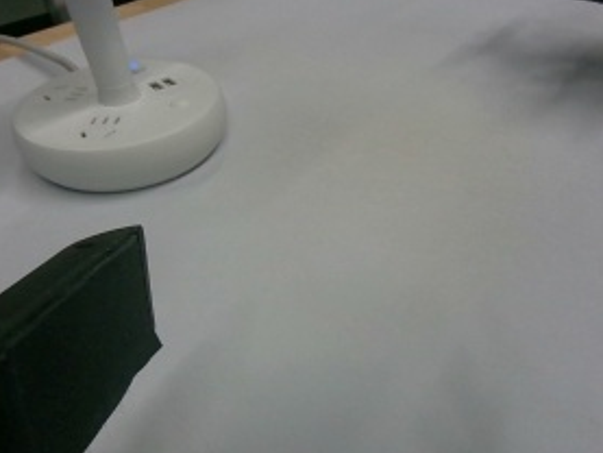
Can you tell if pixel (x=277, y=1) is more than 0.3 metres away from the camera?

Yes.

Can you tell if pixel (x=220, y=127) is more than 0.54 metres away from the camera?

No.

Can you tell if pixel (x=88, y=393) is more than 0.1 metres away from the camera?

No.

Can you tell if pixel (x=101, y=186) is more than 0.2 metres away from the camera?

Yes.

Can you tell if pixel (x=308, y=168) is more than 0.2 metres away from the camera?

Yes.

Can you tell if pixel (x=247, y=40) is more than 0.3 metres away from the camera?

Yes.

